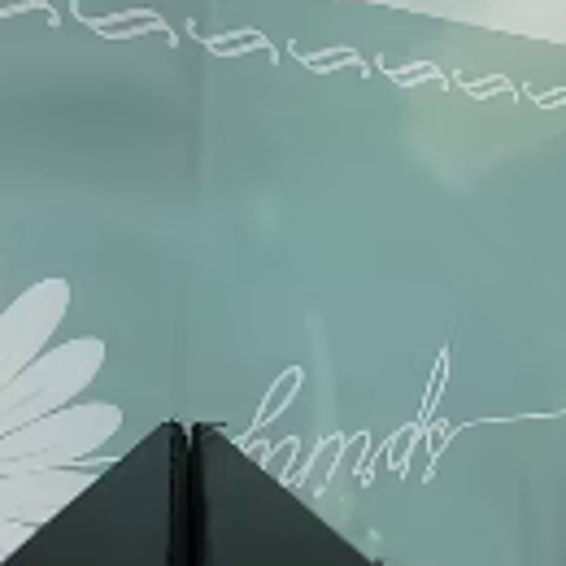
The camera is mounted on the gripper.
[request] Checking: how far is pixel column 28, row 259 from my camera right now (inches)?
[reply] 10.1 inches
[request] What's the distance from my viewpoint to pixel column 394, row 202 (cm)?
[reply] 33.4 centimeters
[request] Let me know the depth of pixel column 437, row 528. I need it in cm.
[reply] 35.9 centimeters
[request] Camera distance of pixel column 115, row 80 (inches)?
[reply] 10.6 inches
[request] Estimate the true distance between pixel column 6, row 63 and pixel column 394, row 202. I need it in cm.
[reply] 13.5 centimeters
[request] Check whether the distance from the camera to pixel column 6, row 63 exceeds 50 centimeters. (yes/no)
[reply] no
